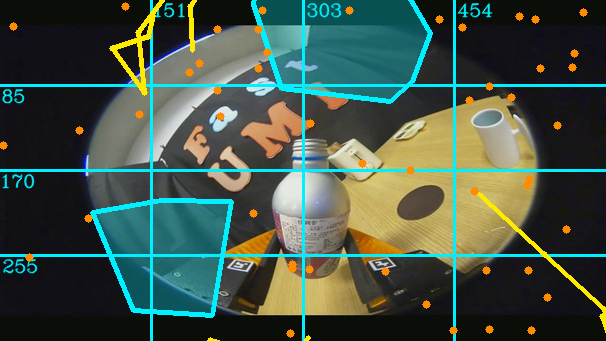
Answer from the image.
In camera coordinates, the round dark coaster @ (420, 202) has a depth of 23cm.
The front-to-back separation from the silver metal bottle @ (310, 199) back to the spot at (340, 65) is 69cm.
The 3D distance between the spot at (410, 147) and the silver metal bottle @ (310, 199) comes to 50cm.
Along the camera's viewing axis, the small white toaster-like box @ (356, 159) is 55cm out.
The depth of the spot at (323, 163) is 11cm.
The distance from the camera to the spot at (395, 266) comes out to 6cm.
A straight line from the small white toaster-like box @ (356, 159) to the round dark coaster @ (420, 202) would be 35cm long.
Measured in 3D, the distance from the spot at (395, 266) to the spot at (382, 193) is 36cm.
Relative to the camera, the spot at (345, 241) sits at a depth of 13cm.
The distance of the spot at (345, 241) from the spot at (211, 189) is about 119cm.
